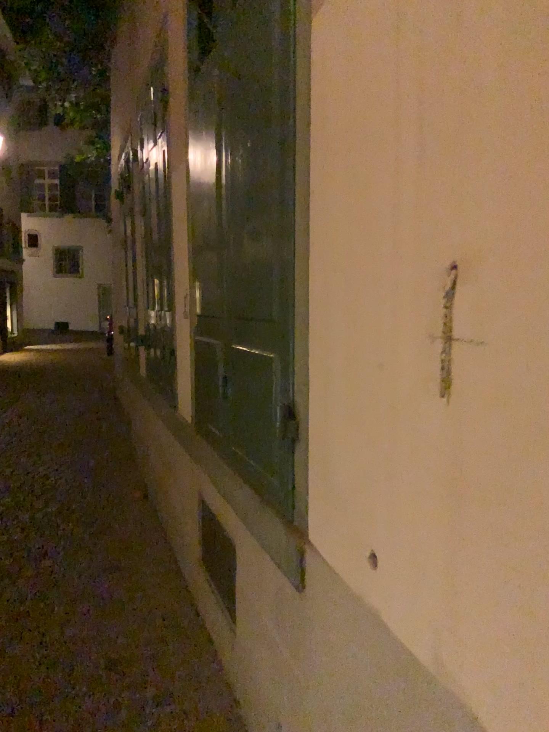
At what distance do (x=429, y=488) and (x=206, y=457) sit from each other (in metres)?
1.83

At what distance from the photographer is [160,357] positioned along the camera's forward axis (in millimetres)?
4504

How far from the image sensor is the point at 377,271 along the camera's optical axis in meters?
1.17

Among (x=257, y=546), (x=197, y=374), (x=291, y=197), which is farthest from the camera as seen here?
(x=197, y=374)

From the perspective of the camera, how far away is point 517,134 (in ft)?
2.59

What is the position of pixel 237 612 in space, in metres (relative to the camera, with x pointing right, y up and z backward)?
(-0.14, -0.96, -2.30)

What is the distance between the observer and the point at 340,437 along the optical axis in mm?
1383

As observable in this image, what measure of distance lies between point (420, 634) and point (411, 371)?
0.46 metres

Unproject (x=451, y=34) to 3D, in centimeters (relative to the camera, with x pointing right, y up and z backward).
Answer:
(27, 48, -91)

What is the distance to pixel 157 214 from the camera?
4402 mm

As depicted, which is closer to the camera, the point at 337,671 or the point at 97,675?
the point at 337,671

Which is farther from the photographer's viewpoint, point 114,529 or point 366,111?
point 114,529

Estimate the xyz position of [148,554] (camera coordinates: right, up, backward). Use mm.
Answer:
(-731, -1155, -3570)

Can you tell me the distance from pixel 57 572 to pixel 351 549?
2570mm

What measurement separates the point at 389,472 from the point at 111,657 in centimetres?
198

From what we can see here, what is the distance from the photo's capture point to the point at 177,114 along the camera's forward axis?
292cm

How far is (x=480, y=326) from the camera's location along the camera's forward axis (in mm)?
872

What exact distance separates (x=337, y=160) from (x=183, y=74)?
1940mm

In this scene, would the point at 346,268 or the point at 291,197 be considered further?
the point at 291,197

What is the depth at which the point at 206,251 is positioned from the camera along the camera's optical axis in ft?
8.81

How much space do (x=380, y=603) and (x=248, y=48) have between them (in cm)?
170

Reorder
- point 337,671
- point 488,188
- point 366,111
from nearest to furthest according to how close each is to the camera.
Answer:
point 488,188
point 366,111
point 337,671

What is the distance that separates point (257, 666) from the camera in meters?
2.06
